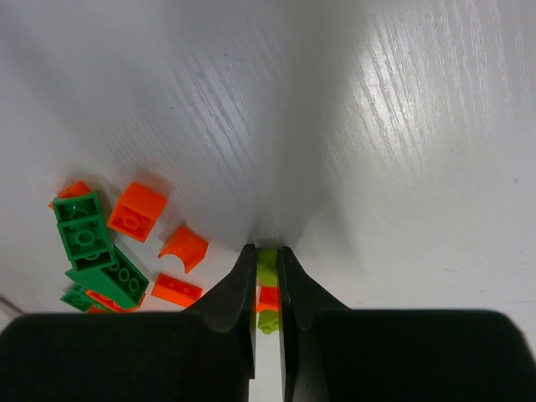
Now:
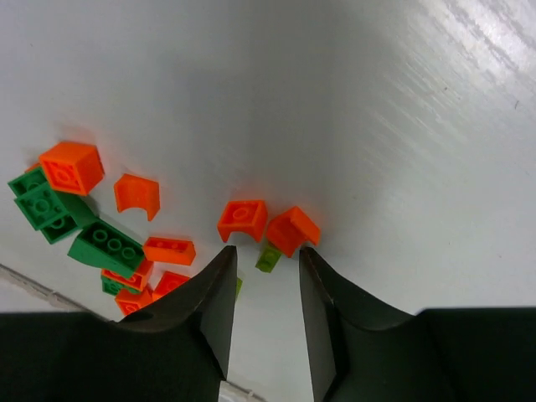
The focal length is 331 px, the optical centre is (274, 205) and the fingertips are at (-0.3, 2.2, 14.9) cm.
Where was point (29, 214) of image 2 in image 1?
[67, 242]
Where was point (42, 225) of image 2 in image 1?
[78, 256]
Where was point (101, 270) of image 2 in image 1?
[87, 291]
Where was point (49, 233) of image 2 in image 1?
[77, 262]
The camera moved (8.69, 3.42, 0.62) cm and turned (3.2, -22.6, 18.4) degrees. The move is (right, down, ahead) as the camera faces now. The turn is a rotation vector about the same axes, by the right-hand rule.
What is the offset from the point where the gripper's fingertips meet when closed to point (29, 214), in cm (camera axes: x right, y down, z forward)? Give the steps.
Match in image 1: (67, 242)
Lens distortion: small
Corrected for the turn = (67, 242) rotated by (-3.2, 22.6, -18.4) degrees = (237, 291)
Shift in x = 237 - 29 = 208 px
Pixels from centre = 237 - 274 = -37 px
Depth = (focal length * move right - pixels from centre * move ahead) / shift = (331 * 8.69 - (-37) * 0.62) / 208 = (2876.39 - (-22.94)) / 208 = 2899.33 / 208 = 13.9 cm
Right of the camera = (x - centre x) * depth / focal length = (29 - 274) * 13.9 / 331 = -10.3 cm
Down from the camera = (y - centre y) * depth / focal length = (214 - 205) * 13.9 / 331 = 0.4 cm
From the fingertips = (right, down, depth) - fingertips = (-10.3, 0.4, 13.9) - (-0.3, 2.2, 14.9) = (-10.0, -1.8, -1.0) cm
If I closed now, would that point be between the fingertips? no
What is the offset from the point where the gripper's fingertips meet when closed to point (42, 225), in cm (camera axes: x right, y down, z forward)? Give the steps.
Match in image 1: (78, 256)
Lens distortion: small
Corrected for the turn = (78, 256) rotated by (-3.2, 22.6, -18.4) degrees = (249, 301)
Shift in x = 249 - 42 = 207 px
Pixels from centre = 249 - 274 = -25 px
Depth = (focal length * move right - pixels from centre * move ahead) / shift = (331 * 8.69 - (-25) * 0.62) / 207 = (2876.39 - (-15.5)) / 207 = 2891.89 / 207 = 14.0 cm
Right of the camera ~ -10.0 cm
Down from the camera ~ 0.9 cm
From the fingertips = (right, down, depth) - fingertips = (-10.0, 0.9, 14.0) - (-0.3, 2.2, 14.9) = (-9.7, -1.3, -0.9) cm
If I closed now, would that point be between the fingertips? no
